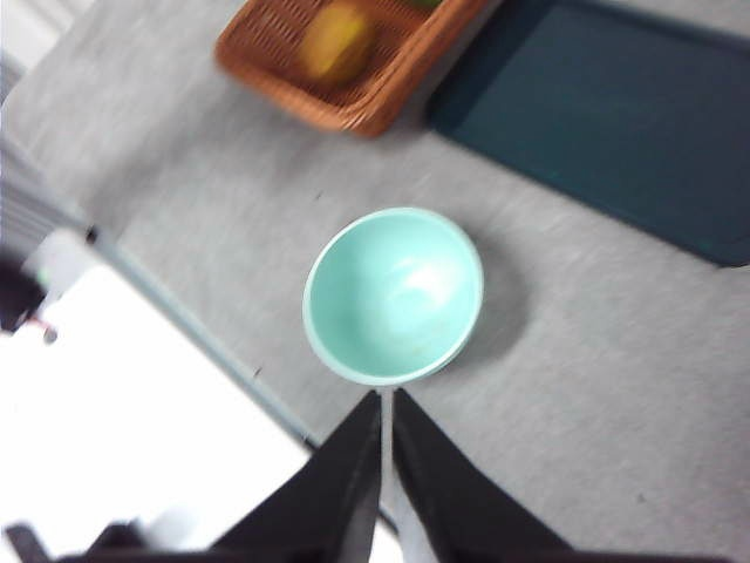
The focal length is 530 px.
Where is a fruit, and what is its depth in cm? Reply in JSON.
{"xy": [336, 43], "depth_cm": 43.9}
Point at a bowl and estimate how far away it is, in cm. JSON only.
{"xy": [391, 302], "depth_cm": 39.2}
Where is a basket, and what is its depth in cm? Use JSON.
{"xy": [256, 47], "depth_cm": 49.6}
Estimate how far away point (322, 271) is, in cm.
36.7
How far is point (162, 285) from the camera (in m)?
0.475
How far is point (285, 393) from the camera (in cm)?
39.9
